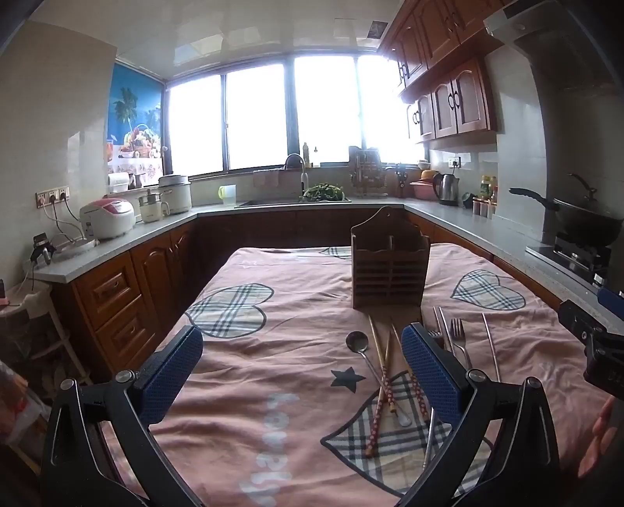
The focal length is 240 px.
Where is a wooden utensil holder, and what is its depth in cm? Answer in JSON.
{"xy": [390, 268], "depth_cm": 41.2}
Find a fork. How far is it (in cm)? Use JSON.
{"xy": [458, 335], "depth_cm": 32.0}
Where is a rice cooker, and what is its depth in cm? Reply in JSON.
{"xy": [107, 218], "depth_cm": 92.1}
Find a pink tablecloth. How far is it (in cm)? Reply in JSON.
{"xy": [272, 312], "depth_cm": 43.5}
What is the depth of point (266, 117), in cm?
201.2
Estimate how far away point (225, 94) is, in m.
1.93
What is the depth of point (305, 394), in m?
0.26
